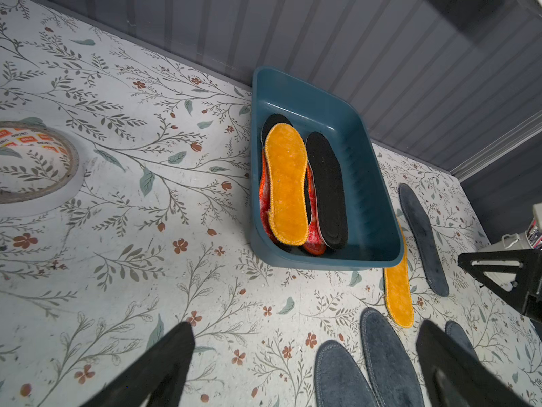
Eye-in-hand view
> Compared with the jaws, is the tape roll on the left or the right?
Left.
> Looking at this frame, how far are the fingertips from the orange insole near (285, 151)?
About 31.4 centimetres.
> Are the gripper and the black insole near (323, 163) aligned to within 3 centimetres? True or false?
False.
> What vertical jog, in the tool frame, puts the fingertips in line with the tape roll?
Up by 1.4 centimetres.
